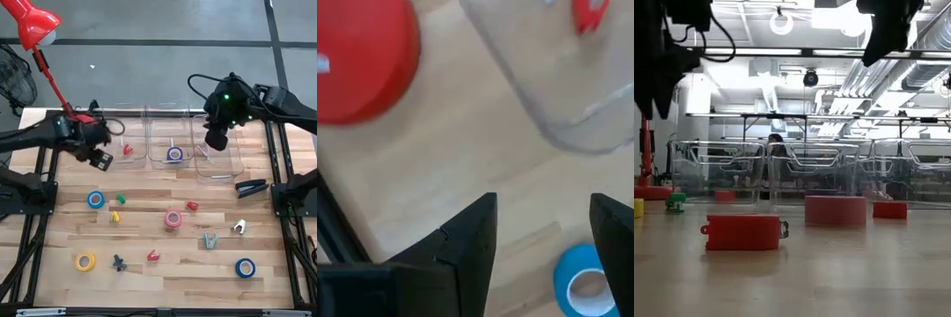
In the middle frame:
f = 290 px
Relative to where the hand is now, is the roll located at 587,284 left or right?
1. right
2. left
1.
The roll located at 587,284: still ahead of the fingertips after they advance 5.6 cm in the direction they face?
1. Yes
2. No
1.
